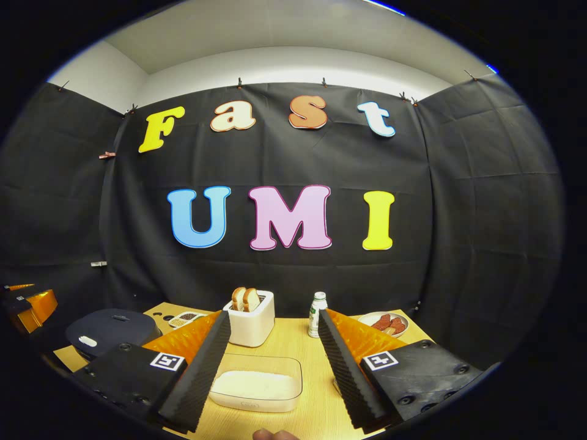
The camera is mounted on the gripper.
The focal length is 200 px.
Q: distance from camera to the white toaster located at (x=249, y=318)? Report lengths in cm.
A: About 49.6 centimetres.
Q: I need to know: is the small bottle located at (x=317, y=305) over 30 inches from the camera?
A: No.
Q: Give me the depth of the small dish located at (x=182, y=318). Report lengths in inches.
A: About 23.7 inches.
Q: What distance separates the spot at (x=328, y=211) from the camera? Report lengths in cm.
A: About 86.7 centimetres.
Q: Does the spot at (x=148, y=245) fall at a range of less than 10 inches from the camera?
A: No.
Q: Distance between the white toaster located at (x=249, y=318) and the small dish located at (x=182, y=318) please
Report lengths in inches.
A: About 14.2 inches.
